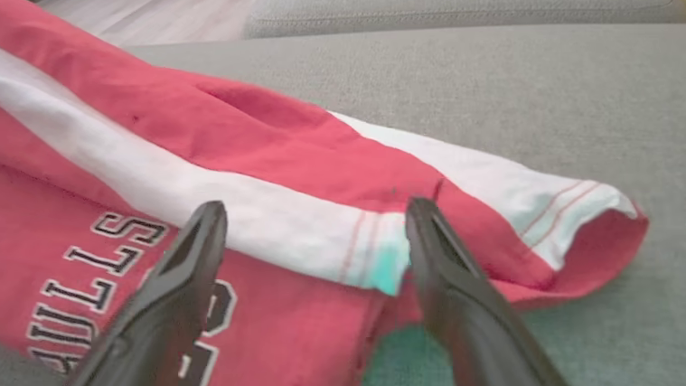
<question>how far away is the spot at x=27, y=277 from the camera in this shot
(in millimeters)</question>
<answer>~143 millimeters</answer>
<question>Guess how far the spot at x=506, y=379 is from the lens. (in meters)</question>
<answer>~0.066 meters</answer>
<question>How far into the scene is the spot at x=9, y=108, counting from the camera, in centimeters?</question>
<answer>~15.0 centimeters</answer>
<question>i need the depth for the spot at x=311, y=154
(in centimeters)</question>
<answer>~16.2 centimeters</answer>
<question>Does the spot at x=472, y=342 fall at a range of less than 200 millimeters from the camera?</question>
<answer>Yes</answer>
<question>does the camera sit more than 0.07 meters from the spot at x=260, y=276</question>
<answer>Yes</answer>
